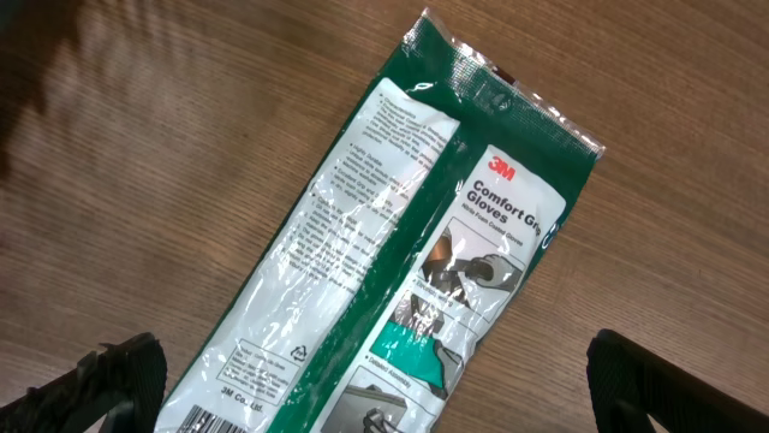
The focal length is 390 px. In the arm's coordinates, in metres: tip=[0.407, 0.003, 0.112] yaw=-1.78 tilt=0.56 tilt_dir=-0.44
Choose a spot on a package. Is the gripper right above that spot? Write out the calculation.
Package: at (423, 223)
Going straight down, the gripper lands at: (352, 299)
Gap right in the picture: about 0.039 m
Gap up in the picture: about 0.041 m
Picture right, in the arm's axes = (cos(yaw), sin(yaw)) = (cos(-1.78), sin(-1.78)) = (-0.208, -0.978)
Picture up, in the arm's axes = (-sin(yaw), cos(yaw)) = (0.978, -0.208)
Move = gap right * picture right + gap up * picture up = 0.039 * (-0.208, -0.978) + 0.041 * (0.978, -0.208) = (0.032, -0.047) m
Goal = tip + move = (0.407, 0.003) + (0.032, -0.047) = (0.439, -0.044) m
Length of the move = sqrt(0.032^2 + (-0.047)^2) = 0.057 m
Lined up (within 0.02 m)? 0.057 >= 0.02, so no
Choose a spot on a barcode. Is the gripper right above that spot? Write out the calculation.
Barcode: at (201, 416)
Going straight down, the gripper lands at: (352, 299)
Gap right in the picture: about -0.071 m
Gap up in the picture: about -0.055 m
Picture right, in the arm's axes = (cos(yaw), sin(yaw)) = (cos(-1.78), sin(-1.78)) = (-0.208, -0.978)
Picture up, in the arm's axes = (-sin(yaw), cos(yaw)) = (0.978, -0.208)
Move = gap right * picture right + gap up * picture up = -0.071 * (-0.208, -0.978) + (-0.055) * (0.978, -0.208) = (-0.039, 0.081) m
Goal = tip + move = (0.407, 0.003) + (-0.039, 0.081) = (0.368, 0.084) m
Length of the move = sqrt((-0.039)^2 + 0.081^2) = 0.090 m
Lined up (within 0.02 m)? 0.090 >= 0.02, so no
